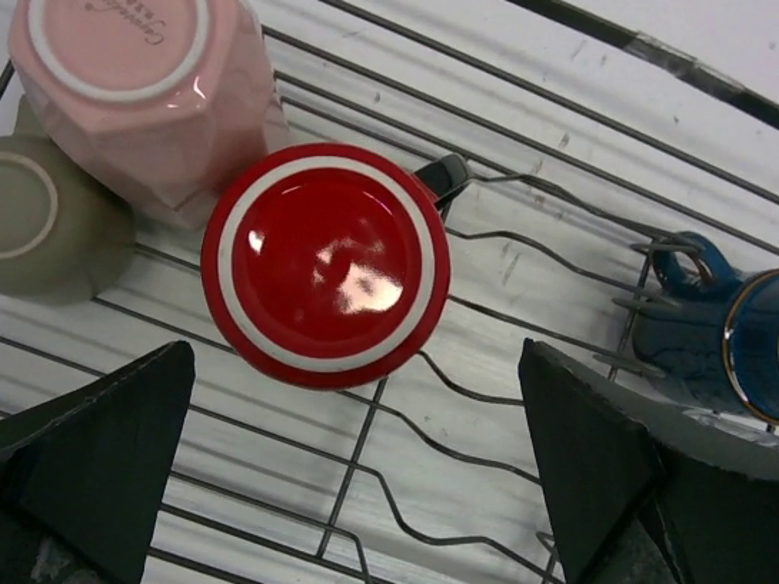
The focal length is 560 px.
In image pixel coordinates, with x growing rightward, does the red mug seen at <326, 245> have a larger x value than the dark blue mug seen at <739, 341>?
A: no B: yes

A

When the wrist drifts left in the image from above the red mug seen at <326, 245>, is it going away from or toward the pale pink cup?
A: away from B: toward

B

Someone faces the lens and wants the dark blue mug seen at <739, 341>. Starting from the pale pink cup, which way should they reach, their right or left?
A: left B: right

A

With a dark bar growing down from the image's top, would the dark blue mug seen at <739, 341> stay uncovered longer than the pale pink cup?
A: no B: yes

B

